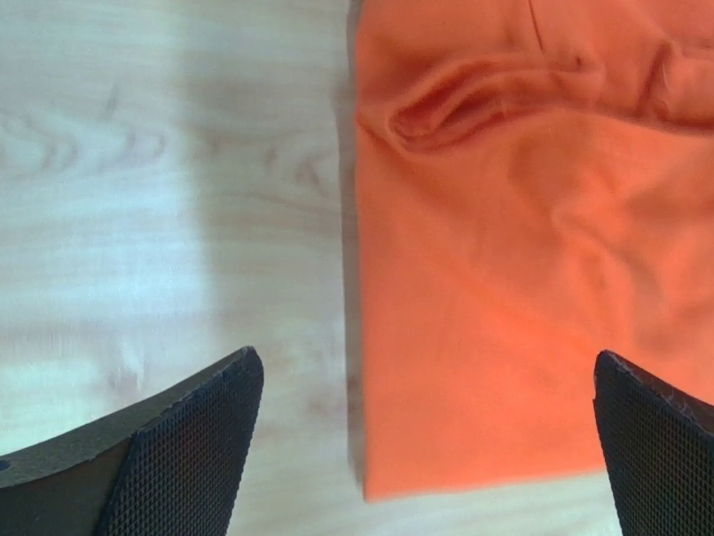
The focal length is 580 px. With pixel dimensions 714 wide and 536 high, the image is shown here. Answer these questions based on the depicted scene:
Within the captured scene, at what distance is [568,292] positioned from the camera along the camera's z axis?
26.4 centimetres

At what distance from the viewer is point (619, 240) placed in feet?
0.859

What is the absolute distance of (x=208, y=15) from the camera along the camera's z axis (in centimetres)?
21.1

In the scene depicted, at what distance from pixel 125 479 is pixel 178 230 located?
152mm

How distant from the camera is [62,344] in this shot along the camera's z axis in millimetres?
232

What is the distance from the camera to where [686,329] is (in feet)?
0.926

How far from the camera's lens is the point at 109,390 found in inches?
9.41

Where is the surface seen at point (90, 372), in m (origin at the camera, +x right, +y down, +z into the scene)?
(-0.102, 0.041, 0.236)

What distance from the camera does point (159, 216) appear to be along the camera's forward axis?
0.226 meters

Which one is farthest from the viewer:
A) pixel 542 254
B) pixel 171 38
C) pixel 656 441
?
pixel 542 254

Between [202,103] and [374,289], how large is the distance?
3.84 inches

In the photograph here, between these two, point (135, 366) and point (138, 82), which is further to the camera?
point (135, 366)

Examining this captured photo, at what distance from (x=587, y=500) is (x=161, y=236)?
0.833 feet

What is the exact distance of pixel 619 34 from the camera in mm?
236

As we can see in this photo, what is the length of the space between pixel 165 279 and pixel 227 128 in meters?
0.062

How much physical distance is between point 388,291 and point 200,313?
7.7 centimetres

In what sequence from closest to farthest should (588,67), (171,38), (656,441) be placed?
(656,441) → (171,38) → (588,67)

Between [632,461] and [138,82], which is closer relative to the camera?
[632,461]

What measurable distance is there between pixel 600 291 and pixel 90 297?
22.1 centimetres

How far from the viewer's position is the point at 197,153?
22.2 cm

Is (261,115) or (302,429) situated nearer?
(261,115)

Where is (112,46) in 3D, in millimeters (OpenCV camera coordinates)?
(-82, -75, 209)

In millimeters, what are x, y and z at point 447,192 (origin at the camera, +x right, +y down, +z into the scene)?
(39, -32, 241)
